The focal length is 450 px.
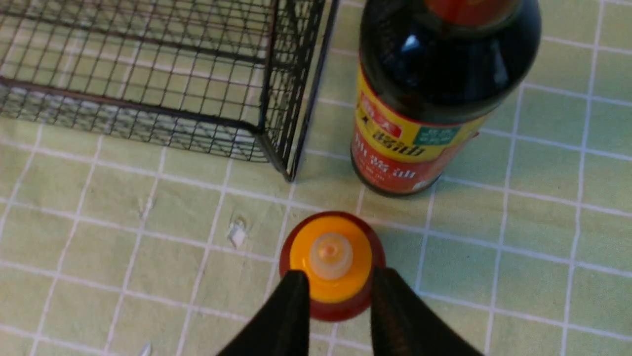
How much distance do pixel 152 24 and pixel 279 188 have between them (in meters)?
0.166

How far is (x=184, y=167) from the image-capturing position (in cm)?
32.1

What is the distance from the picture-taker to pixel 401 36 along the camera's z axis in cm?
14.2

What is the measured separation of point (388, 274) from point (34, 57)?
1.187 ft

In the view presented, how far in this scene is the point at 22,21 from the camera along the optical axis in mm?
357

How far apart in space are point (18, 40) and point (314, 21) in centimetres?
23.7

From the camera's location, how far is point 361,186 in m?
0.314

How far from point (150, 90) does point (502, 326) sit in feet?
0.974

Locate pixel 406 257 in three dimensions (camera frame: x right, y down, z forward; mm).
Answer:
(55, 48, 302)

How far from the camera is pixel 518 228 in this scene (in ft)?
0.998

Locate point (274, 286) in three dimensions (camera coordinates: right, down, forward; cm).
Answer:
(-3.4, 6.7, 30.0)

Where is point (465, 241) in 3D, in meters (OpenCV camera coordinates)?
(0.095, 0.037, 0.303)

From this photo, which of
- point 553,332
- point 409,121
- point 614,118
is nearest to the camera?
point 409,121

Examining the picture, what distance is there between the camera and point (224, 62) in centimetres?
34.0

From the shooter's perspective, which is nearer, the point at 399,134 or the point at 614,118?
the point at 399,134

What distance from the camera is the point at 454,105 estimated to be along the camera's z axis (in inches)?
5.85

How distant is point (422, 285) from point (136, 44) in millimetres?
277

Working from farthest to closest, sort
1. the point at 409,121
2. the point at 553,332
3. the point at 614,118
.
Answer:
the point at 614,118 → the point at 553,332 → the point at 409,121

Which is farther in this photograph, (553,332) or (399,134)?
(553,332)

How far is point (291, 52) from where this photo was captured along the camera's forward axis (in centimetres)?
30.0

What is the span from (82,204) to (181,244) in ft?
0.255

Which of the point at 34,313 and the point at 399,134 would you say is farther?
the point at 34,313

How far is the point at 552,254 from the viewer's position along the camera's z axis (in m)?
0.300
